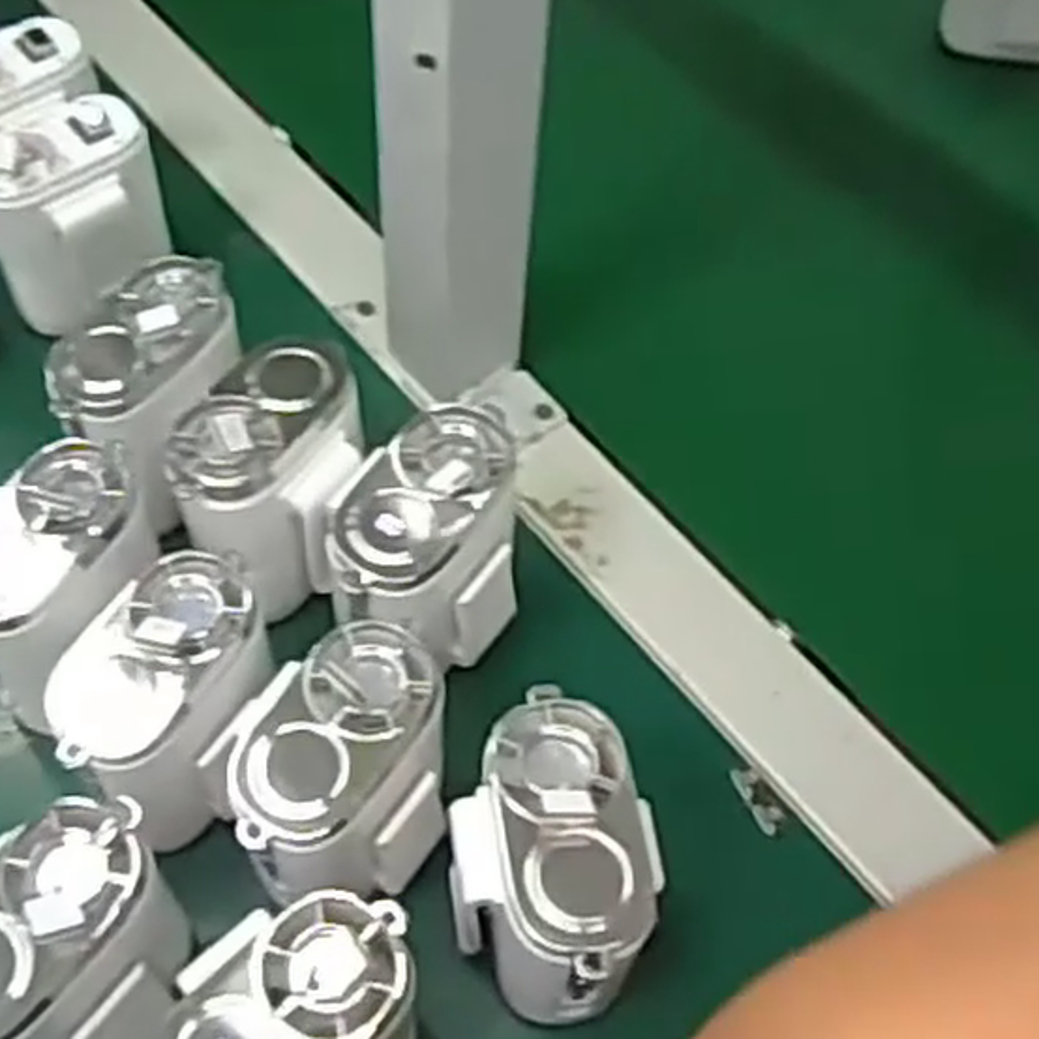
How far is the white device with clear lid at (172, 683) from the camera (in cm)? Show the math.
Edges: (243, 572), (62, 764)
True span ≈ 7.8 cm
Span in pixels = √((243 − 62)² + (764 − 572)²) = 264 px
Focal length ≈ 1310 px
Depth = focal length × true span ÷ span in pixels = 1310 × 7.8 ÷ 264 = 38.7 cm
